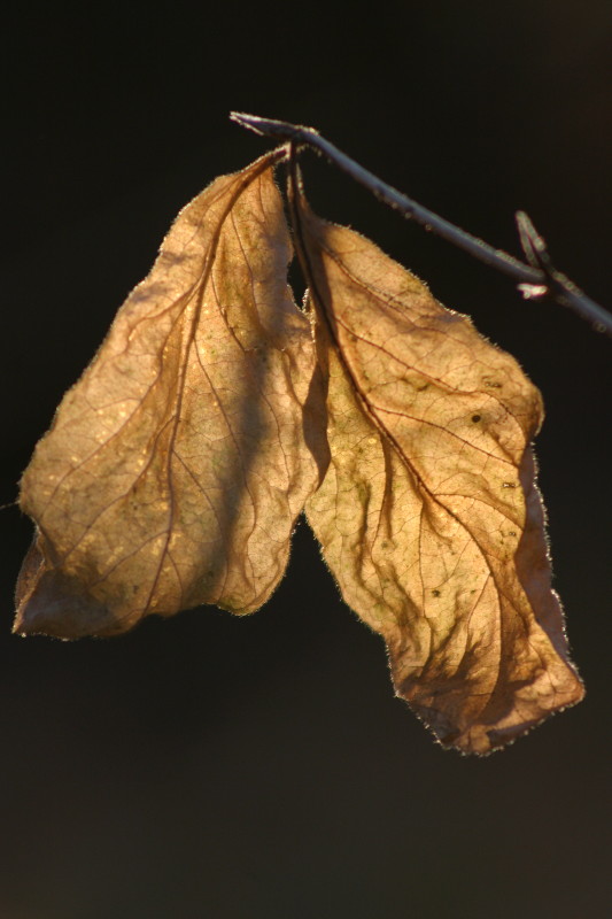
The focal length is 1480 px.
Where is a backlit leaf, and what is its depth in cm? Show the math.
Pixel: (435, 499)
Endpoints: (302, 200), (504, 742)
Span in the image = sqrt((504 - 302)^2 + (742 - 200)^2) = 578 px
True span ≈ 7.2 cm
Distance = focal length * true span / span in the image = 1480 * 7.2 / 578 = 18.4 cm
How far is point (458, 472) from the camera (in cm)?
18.3
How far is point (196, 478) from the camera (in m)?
0.179
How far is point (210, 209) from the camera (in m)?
0.179
